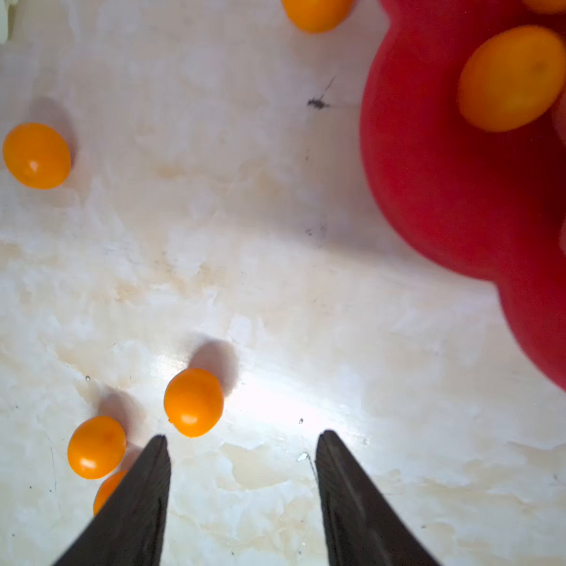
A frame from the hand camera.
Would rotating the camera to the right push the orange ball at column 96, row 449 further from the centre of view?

yes

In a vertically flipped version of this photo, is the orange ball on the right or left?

left

